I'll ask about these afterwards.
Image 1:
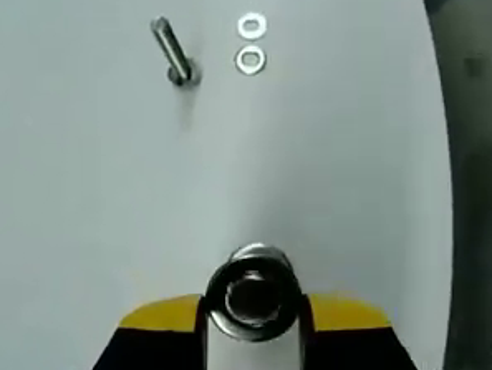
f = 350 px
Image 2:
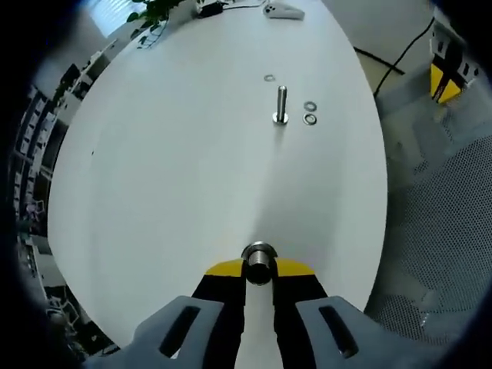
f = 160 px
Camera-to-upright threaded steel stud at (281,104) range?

7 inches

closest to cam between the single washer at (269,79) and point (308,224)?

point (308,224)

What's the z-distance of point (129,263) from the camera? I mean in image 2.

7 inches

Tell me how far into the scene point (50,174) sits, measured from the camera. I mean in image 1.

8 inches

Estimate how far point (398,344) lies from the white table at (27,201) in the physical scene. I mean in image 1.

9 inches

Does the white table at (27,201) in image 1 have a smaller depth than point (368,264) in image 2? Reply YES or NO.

NO

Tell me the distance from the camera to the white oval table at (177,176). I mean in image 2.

8 inches

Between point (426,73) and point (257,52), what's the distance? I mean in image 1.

4 inches

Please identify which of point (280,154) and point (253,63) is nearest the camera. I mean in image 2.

point (280,154)

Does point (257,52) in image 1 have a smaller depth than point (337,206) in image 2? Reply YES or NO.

NO

